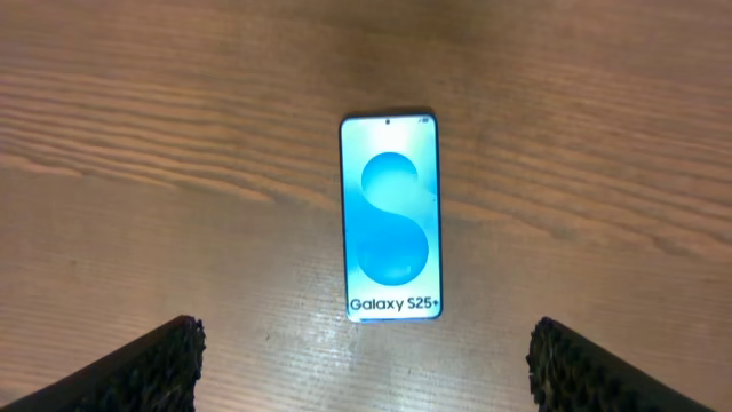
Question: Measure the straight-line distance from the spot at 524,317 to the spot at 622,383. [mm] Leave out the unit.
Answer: 251

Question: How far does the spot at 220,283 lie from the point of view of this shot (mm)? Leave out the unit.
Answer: 299

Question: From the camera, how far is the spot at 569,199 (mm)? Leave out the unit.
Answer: 289

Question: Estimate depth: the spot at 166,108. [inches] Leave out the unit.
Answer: 11.6

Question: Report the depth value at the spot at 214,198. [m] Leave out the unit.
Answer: 0.296

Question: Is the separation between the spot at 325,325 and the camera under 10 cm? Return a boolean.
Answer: False

